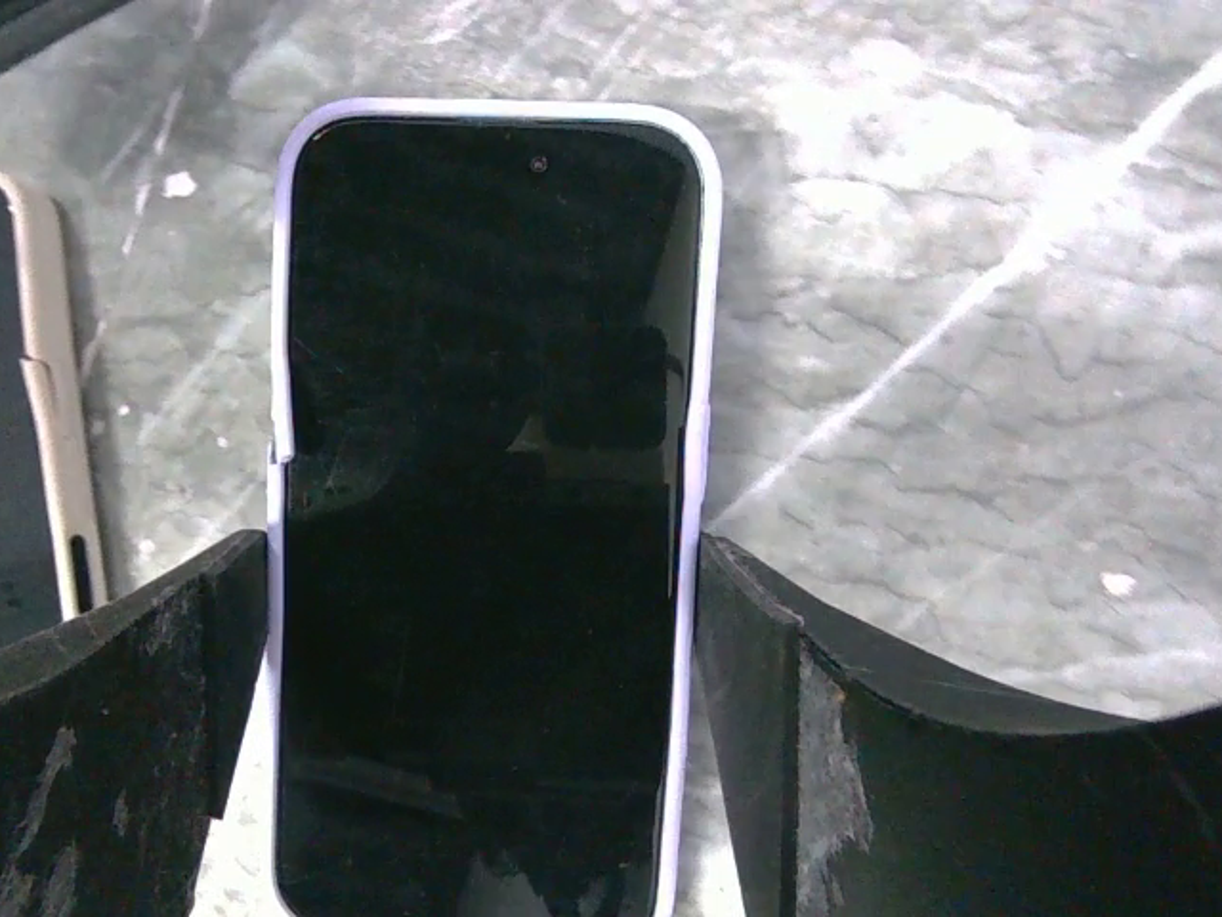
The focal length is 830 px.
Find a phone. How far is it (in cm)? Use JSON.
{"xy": [485, 344], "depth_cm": 13.7}
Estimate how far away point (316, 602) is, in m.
0.14
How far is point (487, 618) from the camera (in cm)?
14.3
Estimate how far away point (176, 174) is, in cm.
19.0
